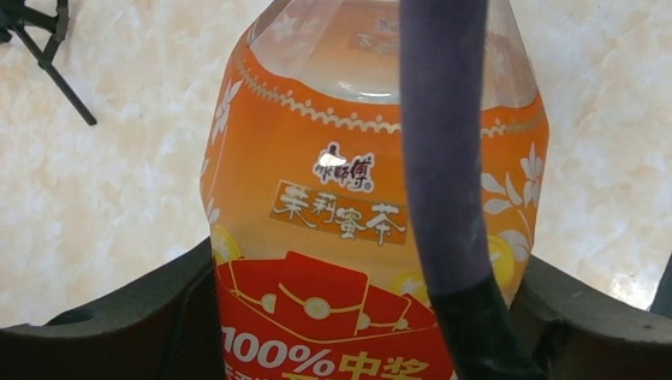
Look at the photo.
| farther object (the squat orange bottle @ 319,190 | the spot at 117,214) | the spot at 117,214 |
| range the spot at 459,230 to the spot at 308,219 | 0.024 m |
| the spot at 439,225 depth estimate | 0.079 m |
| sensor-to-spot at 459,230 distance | 0.079 m |
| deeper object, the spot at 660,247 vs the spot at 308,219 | the spot at 660,247 |
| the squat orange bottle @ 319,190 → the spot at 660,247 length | 0.261 m |
